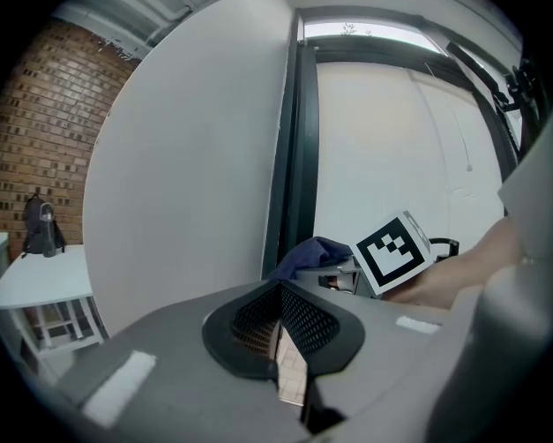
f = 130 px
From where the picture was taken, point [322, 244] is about 23.4 cm away.
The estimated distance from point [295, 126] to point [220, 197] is 24.6 cm.
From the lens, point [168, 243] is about 13.4 cm away.
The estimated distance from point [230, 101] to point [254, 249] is 28.0 cm.
